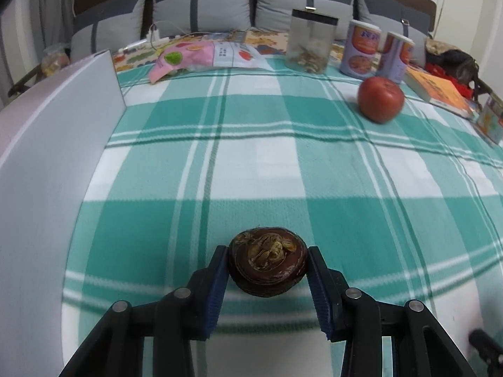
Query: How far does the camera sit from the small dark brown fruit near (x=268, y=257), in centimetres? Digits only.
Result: 10.1
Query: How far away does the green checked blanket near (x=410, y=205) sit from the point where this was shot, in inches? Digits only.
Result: 6.9
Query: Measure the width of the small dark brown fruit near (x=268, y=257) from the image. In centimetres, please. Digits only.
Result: 3.7
